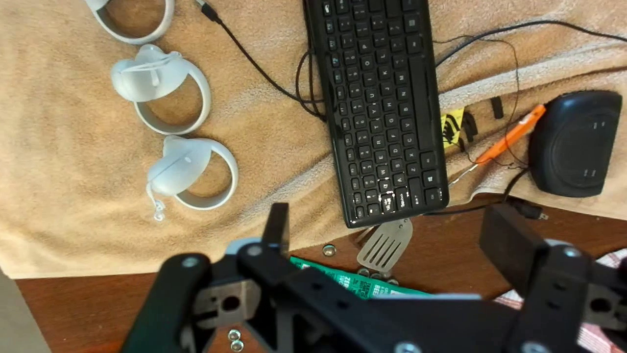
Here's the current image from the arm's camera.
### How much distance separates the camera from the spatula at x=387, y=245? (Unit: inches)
20.5 in

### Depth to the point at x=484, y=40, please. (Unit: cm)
44.8 cm

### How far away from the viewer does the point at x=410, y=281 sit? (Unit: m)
0.544 m

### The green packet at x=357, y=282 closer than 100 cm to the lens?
Yes

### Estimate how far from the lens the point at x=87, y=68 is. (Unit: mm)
447 mm

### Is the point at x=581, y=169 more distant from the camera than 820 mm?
No

